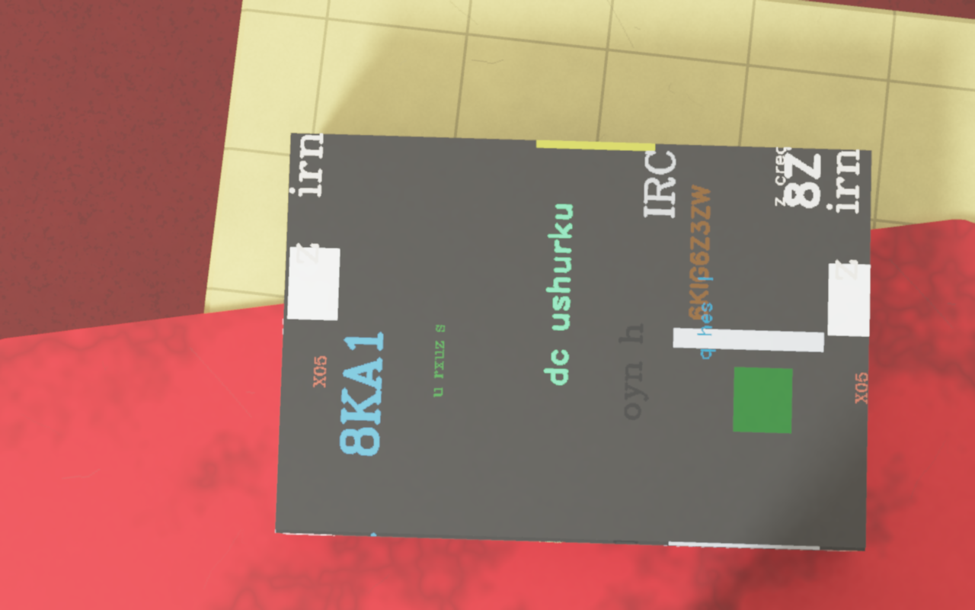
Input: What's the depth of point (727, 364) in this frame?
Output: 771 millimetres
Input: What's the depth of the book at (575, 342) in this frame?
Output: 772 millimetres
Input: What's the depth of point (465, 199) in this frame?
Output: 777 millimetres
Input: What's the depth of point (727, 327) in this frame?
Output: 772 millimetres
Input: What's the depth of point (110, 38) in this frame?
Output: 1527 millimetres
